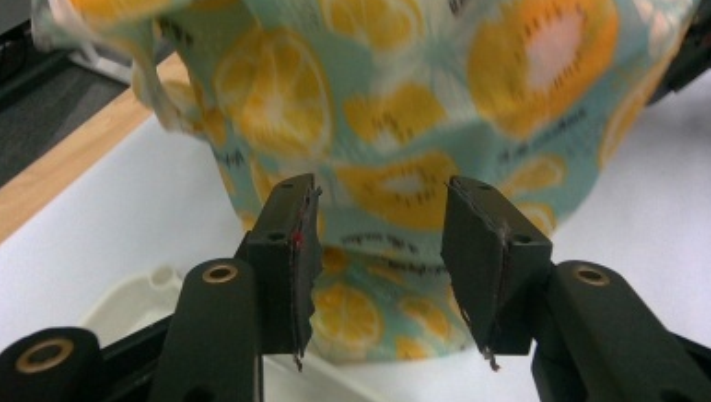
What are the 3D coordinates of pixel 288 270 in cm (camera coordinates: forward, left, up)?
(7.7, 1.3, -1.3)

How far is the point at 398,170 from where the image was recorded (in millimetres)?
150

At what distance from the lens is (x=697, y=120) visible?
0.335 metres

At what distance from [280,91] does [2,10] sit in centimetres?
170.3

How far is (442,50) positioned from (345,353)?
162 millimetres

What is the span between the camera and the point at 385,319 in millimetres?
223

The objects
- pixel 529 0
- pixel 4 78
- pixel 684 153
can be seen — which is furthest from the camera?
pixel 4 78

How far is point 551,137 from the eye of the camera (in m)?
0.154

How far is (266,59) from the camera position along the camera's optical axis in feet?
0.452

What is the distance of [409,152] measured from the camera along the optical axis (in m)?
0.145

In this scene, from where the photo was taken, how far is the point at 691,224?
0.908 feet

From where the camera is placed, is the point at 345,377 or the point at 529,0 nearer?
the point at 529,0

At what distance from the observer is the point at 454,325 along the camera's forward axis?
22.5 centimetres

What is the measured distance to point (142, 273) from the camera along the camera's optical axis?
9.02 inches

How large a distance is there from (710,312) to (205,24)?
308 millimetres

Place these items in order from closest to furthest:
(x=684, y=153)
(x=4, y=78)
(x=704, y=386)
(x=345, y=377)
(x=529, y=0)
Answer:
(x=704, y=386)
(x=529, y=0)
(x=345, y=377)
(x=684, y=153)
(x=4, y=78)

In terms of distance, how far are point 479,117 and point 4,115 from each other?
1848 mm

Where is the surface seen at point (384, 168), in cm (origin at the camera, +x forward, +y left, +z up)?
(14.9, -1.1, 1.2)

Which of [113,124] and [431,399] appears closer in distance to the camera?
[431,399]

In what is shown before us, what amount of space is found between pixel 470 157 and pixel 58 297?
28.6 cm

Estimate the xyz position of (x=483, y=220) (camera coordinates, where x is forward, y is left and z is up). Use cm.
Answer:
(8.6, -2.7, -0.4)

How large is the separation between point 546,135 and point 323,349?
0.497 feet

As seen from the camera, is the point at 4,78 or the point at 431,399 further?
the point at 4,78
